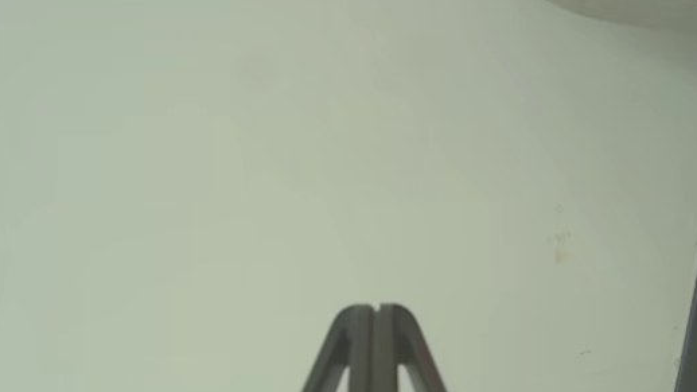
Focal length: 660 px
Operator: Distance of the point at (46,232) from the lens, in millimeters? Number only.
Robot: 603
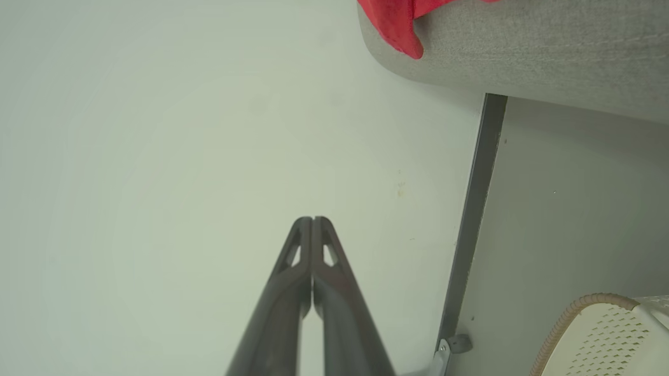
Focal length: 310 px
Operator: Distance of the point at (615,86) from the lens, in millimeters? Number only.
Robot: 166
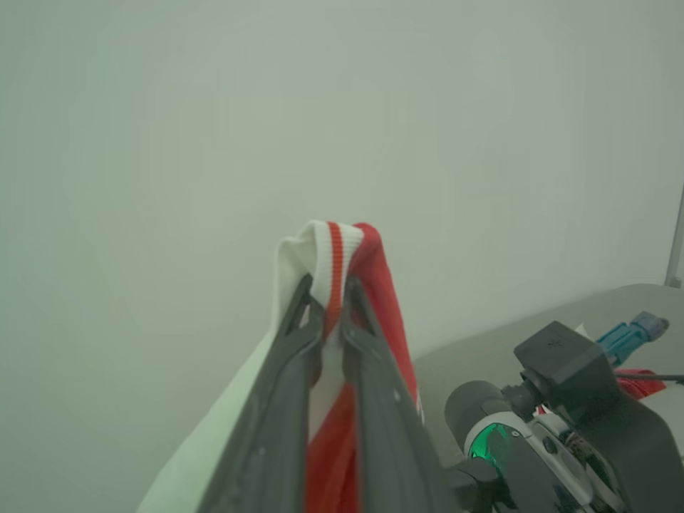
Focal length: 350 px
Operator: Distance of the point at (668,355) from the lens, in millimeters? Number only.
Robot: 722
